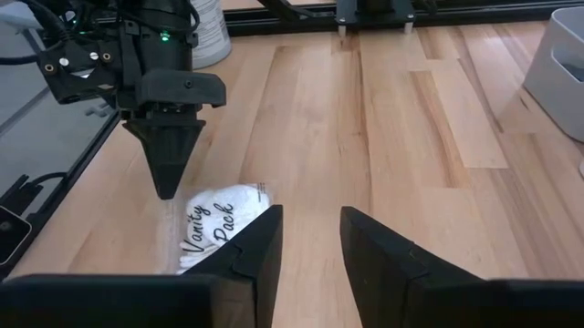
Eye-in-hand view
Q: in the gripper's frame, how should the end effector translate to align with the white bin at 554,86 in cm?
right by 27.4, up by 2.6
Work out how far the gripper fingertips are from the white cylinder at 212,50. I need it in cm. Digits only.
42.7
Along the gripper's forward direction, how far do the fingertips have left to the white bin at 554,86 in cm? Digits only.
23.0
